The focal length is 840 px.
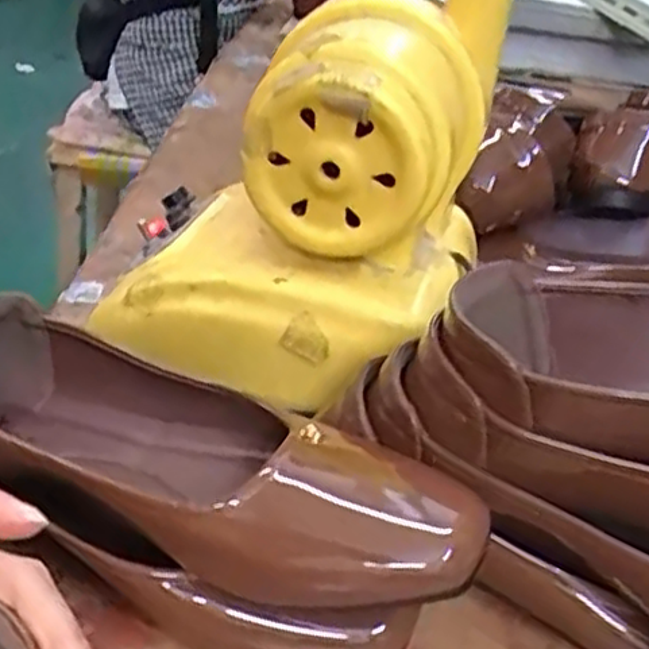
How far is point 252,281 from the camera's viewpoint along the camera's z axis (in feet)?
1.425

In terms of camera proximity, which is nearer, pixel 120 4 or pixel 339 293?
pixel 339 293

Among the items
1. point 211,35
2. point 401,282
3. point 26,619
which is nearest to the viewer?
point 26,619

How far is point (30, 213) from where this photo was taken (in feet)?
8.004

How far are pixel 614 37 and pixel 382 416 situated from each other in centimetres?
82.8

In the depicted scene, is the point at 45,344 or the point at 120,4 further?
the point at 120,4

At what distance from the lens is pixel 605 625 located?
1.134 ft

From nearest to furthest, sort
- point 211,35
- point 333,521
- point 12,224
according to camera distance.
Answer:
1. point 333,521
2. point 211,35
3. point 12,224

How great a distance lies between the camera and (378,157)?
393mm

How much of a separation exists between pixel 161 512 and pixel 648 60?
0.901 metres

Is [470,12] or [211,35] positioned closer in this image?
[470,12]

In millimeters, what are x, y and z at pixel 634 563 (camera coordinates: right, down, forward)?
(113, 87, 313)

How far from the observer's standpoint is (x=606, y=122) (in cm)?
61.9

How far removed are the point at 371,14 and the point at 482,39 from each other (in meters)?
0.062

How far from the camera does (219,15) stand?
1.208 m

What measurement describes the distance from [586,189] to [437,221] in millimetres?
199

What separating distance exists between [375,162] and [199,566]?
0.651ft

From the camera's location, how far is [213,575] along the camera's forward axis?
303mm

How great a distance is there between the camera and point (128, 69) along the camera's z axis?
120.0 centimetres

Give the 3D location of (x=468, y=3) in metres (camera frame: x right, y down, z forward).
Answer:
(0.076, -0.170, 0.441)

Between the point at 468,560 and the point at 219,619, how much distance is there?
0.102 meters

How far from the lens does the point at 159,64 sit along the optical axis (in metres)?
1.176

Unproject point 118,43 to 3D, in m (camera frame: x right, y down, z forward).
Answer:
(-0.302, -0.411, 1.206)
